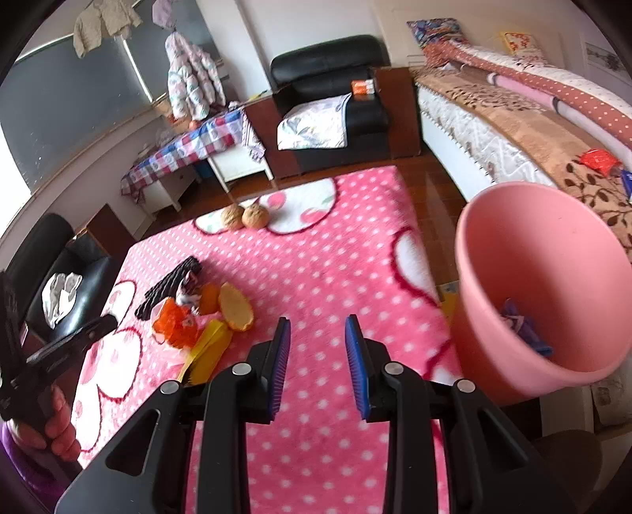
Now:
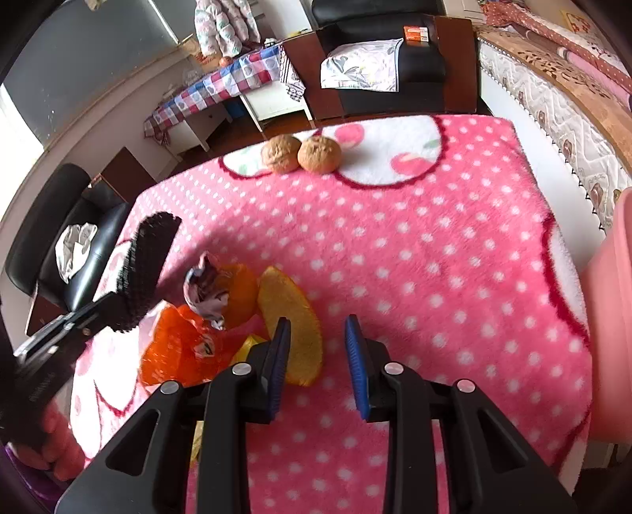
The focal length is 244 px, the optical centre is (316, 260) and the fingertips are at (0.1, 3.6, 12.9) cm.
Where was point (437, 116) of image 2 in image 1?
[334, 178]
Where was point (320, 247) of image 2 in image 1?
[254, 272]
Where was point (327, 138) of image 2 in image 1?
[260, 205]
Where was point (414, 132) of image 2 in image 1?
[318, 192]
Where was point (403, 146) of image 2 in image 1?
[309, 203]
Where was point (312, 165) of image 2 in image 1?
[251, 223]
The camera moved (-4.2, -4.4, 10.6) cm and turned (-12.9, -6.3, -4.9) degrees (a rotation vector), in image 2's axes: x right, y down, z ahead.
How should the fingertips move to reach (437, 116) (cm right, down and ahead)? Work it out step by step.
Same point in image 1: (334, 178)
Lens distortion: too large to triangulate
Estimated depth ≈ 18.2 cm
Right of the camera ≈ 11.5 cm
Down from the camera ≈ -13.7 cm
From the fingertips = (right, down, depth) - fingertips = (11.5, -13.7, 18.2) - (0.1, 3.6, 12.9) = (11.4, -17.3, 5.3) cm
Between the fingers? no
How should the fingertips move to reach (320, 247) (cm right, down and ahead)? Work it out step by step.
Same point in image 1: (254, 272)
Lens distortion: too large to triangulate
Estimated depth ≈ 16.5 cm
Right of the camera = (x - centre x) · depth / focal length = (320 - 316) · 16.5 / 244 = 0.3 cm
Down from the camera = (y - centre y) · depth / focal length = (247 - 260) · 16.5 / 244 = -0.9 cm
From the fingertips = (right, down, depth) - fingertips = (0.3, -0.9, 16.5) - (0.1, 3.6, 12.9) = (0.2, -4.5, 3.6) cm
Between the fingers? no
